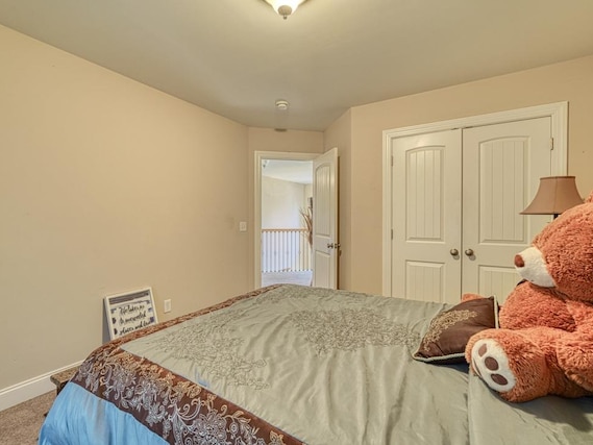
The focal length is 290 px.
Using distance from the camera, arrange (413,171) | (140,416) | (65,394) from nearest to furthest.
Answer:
(140,416)
(65,394)
(413,171)

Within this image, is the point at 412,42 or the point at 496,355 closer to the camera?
the point at 496,355

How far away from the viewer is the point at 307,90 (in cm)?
269

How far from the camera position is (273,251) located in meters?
7.02

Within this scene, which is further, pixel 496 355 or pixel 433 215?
pixel 433 215

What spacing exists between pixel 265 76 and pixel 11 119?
1.76 metres

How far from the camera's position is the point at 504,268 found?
253 centimetres

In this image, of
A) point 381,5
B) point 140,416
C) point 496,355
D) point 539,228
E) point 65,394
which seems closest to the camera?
point 496,355

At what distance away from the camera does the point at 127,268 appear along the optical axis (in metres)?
2.46

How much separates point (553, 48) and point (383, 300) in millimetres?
2120

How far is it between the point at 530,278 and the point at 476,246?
6.27ft

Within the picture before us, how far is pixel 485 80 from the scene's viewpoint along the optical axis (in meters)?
2.57

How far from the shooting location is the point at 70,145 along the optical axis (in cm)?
206

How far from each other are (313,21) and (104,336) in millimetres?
2743

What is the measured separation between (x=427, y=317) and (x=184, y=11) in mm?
2125

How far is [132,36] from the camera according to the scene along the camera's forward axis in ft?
6.11

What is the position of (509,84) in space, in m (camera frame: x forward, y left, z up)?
(2.49, -1.73, 1.13)

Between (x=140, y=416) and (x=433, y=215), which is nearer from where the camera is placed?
(x=140, y=416)

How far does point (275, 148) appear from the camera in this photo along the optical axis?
12.8ft

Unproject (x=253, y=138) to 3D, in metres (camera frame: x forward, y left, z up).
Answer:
(3.84, 0.57, 1.11)

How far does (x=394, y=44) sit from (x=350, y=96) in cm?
85

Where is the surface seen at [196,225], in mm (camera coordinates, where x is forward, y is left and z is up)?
(3127, 1090, -33)

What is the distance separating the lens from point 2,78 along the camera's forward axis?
5.68ft
